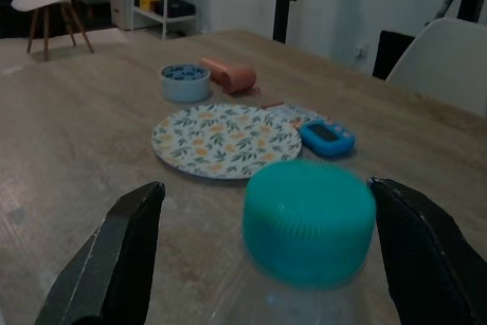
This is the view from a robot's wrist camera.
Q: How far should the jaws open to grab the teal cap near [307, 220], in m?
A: 0.029 m
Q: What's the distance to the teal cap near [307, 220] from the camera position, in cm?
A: 9.0 cm
